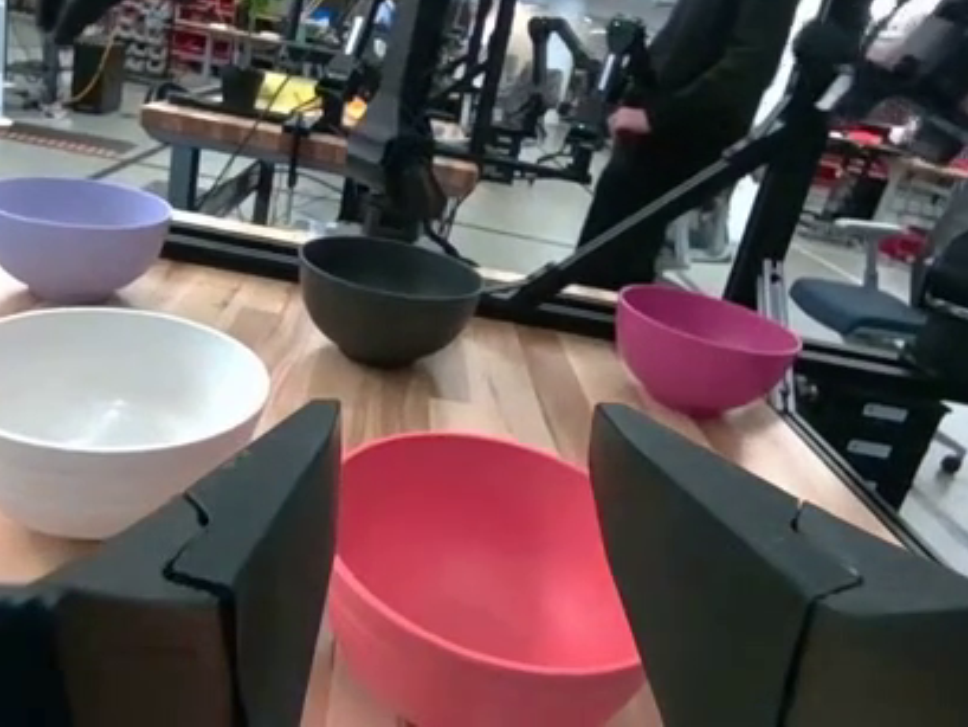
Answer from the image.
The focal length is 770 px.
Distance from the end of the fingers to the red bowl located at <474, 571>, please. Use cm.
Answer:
28.8
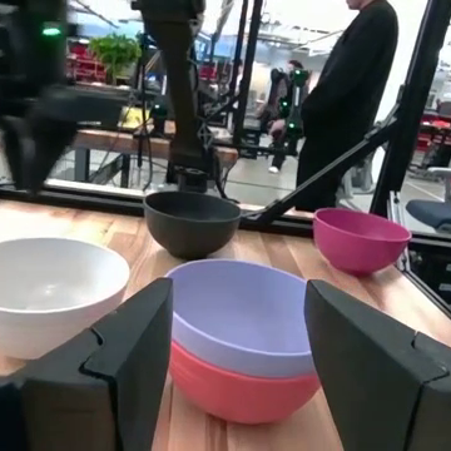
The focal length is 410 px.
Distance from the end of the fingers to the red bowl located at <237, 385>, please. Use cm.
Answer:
16.9
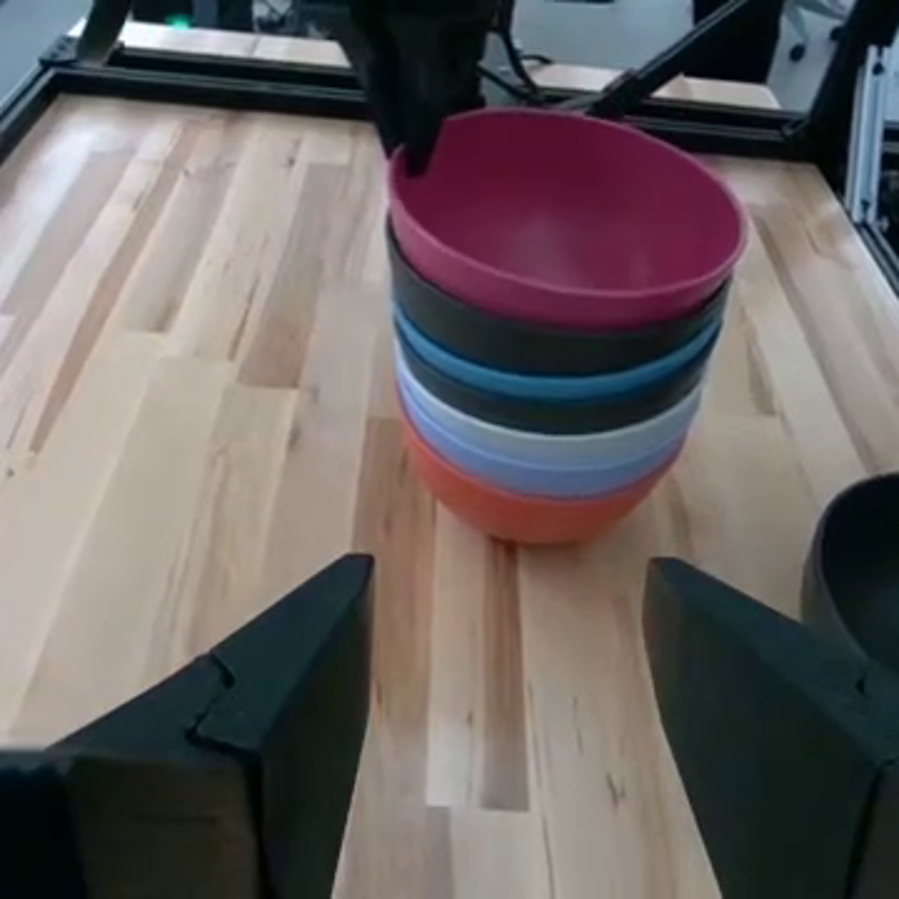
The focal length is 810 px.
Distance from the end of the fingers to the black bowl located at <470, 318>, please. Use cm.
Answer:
21.1
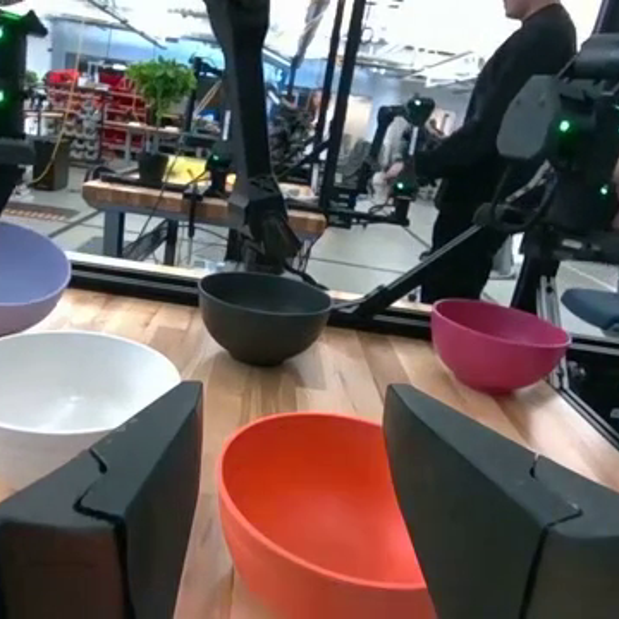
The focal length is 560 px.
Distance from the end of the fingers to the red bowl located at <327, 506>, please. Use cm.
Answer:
29.1
